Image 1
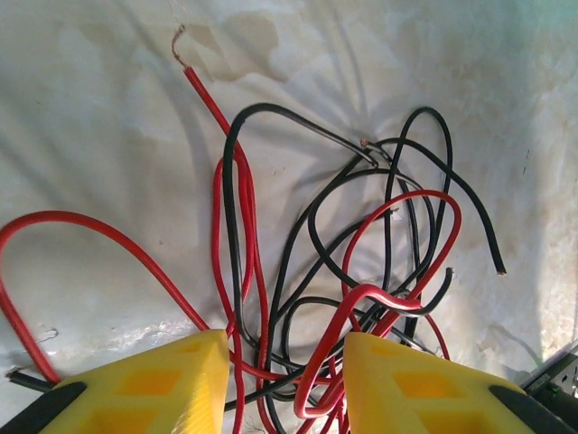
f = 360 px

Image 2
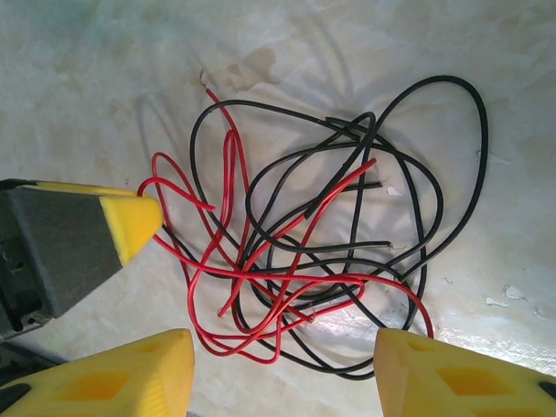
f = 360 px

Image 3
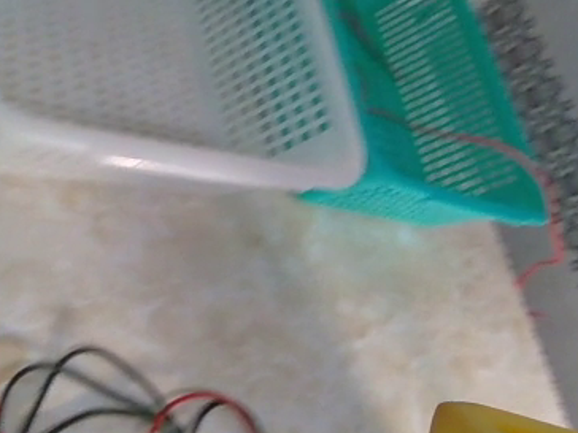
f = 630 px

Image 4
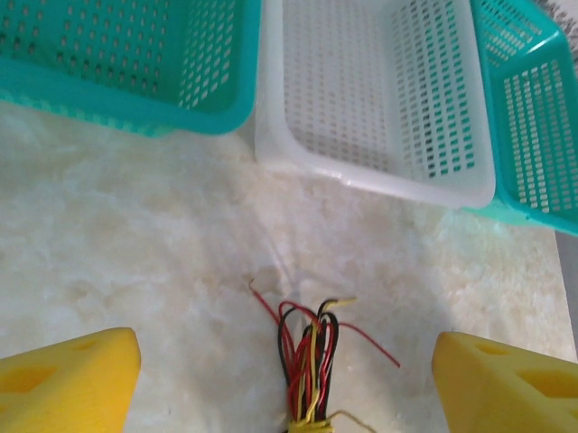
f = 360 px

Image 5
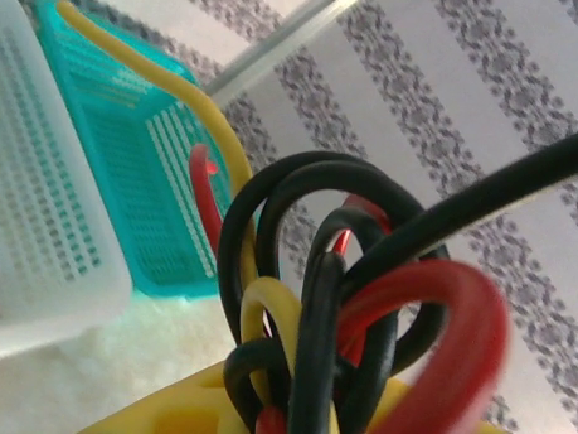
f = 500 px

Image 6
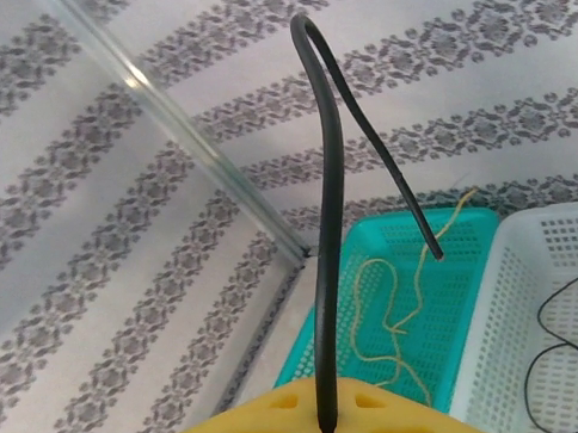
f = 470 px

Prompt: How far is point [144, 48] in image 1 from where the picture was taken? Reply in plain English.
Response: 12.4 cm from the camera.

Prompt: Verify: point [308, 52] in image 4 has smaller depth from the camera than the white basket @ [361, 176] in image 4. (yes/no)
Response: No.

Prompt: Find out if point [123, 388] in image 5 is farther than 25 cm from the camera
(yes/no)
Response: Yes.

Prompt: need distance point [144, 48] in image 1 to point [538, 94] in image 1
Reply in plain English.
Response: I'd say 31.4 cm.

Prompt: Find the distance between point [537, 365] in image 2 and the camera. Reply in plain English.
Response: I'd say 18.2 cm.

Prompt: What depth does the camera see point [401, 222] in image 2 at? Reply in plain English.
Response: 21.1 cm.

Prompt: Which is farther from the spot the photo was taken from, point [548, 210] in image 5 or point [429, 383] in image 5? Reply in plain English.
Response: That would be point [548, 210] in image 5.

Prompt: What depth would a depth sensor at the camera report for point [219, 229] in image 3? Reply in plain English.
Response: About 44.7 cm.

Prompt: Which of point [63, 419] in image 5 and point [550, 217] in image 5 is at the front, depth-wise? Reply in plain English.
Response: Point [63, 419] in image 5 is nearer the lens.

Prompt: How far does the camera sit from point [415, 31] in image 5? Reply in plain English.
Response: Approximately 74.9 cm.

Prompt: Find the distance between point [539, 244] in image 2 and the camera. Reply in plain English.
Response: Roughly 17.9 cm from the viewpoint.

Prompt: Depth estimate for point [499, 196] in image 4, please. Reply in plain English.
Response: Roughly 36.8 cm from the viewpoint.

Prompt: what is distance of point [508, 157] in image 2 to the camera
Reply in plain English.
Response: Depth: 18.3 cm.

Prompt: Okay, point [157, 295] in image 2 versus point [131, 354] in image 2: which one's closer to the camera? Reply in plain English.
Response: That would be point [131, 354] in image 2.

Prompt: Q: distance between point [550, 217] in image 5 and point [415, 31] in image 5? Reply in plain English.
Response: Somewhere around 33.5 cm.

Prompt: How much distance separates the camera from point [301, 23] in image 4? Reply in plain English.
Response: Point [301, 23] in image 4 sits about 40.8 cm away.

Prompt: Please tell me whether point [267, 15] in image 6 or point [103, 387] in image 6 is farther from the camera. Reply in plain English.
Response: point [103, 387] in image 6

